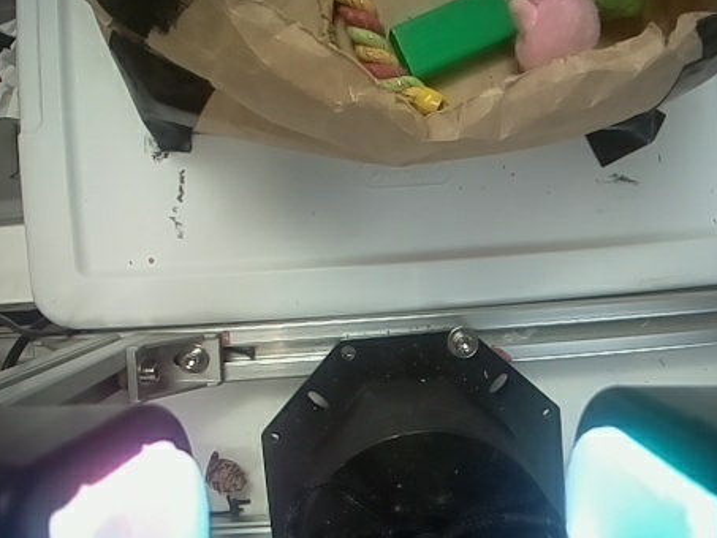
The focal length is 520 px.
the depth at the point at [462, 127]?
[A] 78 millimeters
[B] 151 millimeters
B

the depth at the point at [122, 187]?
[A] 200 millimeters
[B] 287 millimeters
B

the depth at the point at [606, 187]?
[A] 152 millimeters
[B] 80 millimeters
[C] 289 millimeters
C

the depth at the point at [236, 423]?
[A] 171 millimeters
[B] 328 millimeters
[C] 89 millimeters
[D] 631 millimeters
B

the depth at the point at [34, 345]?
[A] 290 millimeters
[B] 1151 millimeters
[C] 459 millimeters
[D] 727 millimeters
A

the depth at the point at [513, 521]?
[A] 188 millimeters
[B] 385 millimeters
A

